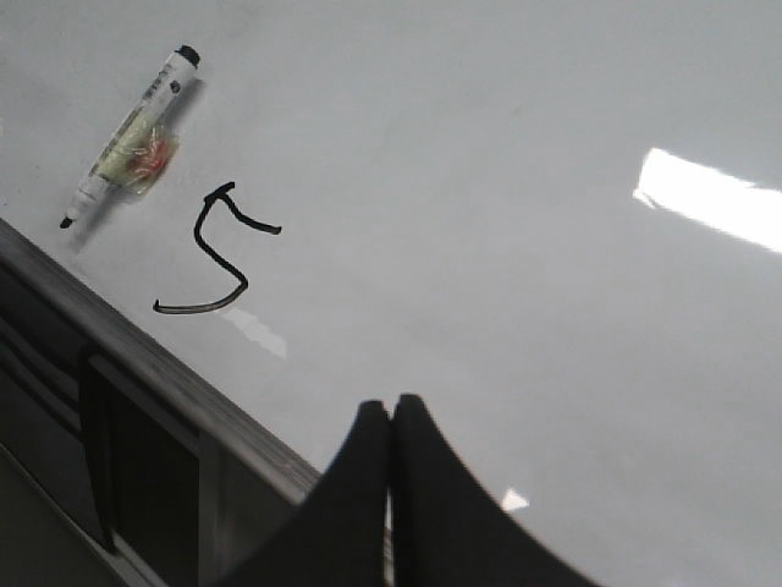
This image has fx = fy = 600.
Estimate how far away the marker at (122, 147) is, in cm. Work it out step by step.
Physical size ≈ 13.4 cm
Edges: (69, 225), (192, 49)
Size in pixels = √((192 - 69)² + (225 - 49)²) = 215 px
Depth = focal length · physical size / size in pixels = 600 · 13.4 / 215 = 37.4 cm
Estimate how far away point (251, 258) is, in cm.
33.4
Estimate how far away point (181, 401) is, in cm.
31.6
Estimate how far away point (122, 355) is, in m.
0.335
